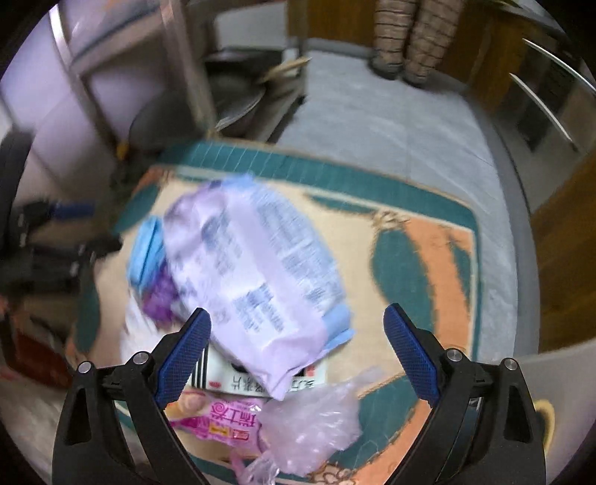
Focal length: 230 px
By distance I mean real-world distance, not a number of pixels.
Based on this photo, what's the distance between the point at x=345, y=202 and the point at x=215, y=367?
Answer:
It comes to 22.5 centimetres.
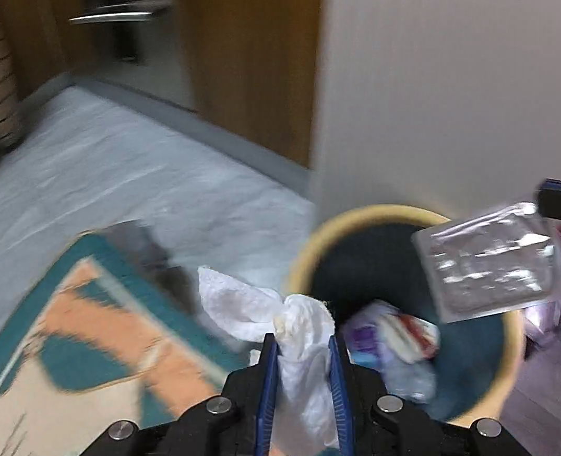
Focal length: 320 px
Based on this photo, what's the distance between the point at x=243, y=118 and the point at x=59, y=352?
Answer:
It comes to 54.8 centimetres.
